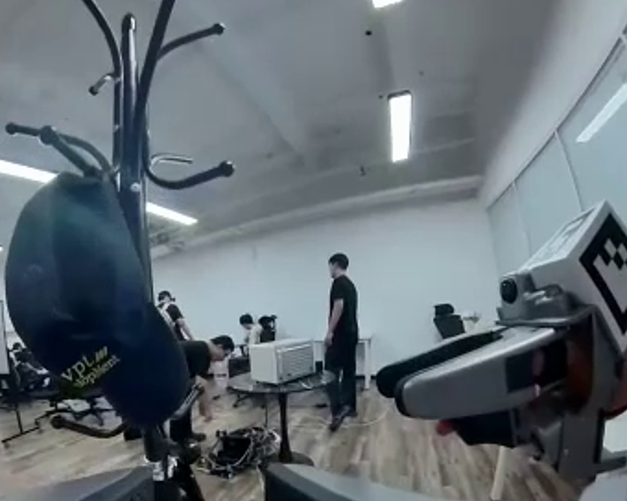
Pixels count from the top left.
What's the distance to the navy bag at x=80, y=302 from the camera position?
174 mm
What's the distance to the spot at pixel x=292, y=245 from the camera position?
4941 mm
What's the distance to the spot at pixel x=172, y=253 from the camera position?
5372 mm
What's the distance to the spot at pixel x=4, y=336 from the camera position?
1723 mm
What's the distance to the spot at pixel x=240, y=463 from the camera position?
1680 mm
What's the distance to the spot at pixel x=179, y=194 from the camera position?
4537 mm
